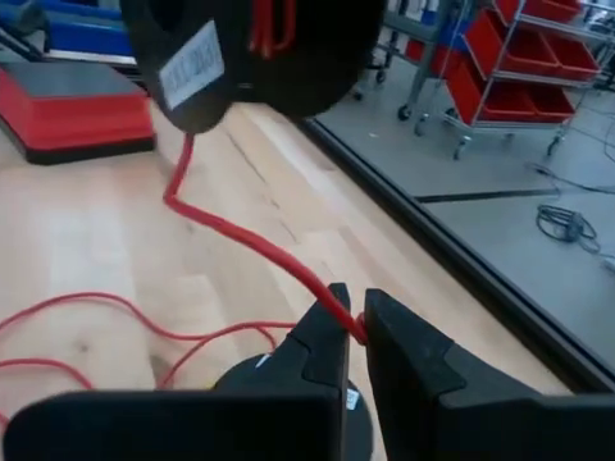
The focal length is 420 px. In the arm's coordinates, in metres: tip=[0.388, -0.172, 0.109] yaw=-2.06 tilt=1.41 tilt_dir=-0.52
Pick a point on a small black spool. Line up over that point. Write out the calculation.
Small black spool: pixel (358, 423)
Going straight down, the gripper lands: below the picture
Gap right in the picture ≈ 0.019 m
Gap up in the picture ≈ 0.019 m
Picture right, in the arm's axes = (cos(yaw), sin(yaw)) = (cos(-2.06), sin(-2.06)) = (-0.470, -0.883)
Picture up, in the arm's axes = (-sin(yaw), cos(yaw)) = (0.883, -0.470)
Move = gap right × picture right + gap up × picture up = 0.019 × (-0.470, -0.883) + 0.019 × (0.883, -0.470) = (0.008, -0.026) m
Goal = tip + move = (0.388, -0.172) + (0.008, -0.026) = (0.396, -0.198) m
Length of the move = √(0.008² + (-0.026)²) = 0.027 m
Lined up before moving (within 0.02 m)? 0.027 ≥ 0.02, so no
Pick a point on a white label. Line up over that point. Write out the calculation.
White label: pixel (192, 69)
Going straight down, the gripper lands: below the picture
Gap right in the picture ≈ -0.047 m
Gap up in the picture ≈ 0.008 m
Picture right, in the arm's axes = (cos(yaw), sin(yaw)) = (cos(-2.06), sin(-2.06)) = (-0.470, -0.883)
Picture up, in the arm's axes = (-sin(yaw), cos(yaw)) = (0.883, -0.470)
Move = gap right × picture right + gap up × picture up = -0.047 × (-0.470, -0.883) + 0.008 × (0.883, -0.470) = (0.029, 0.038) m
Goal = tip + move = (0.388, -0.172) + (0.029, 0.038) = (0.417, -0.134) m
Length of the move = √(0.029² + 0.038²) = 0.048 m
Lined up before moving (within 0.02 m)? 0.048 ≥ 0.02, so no
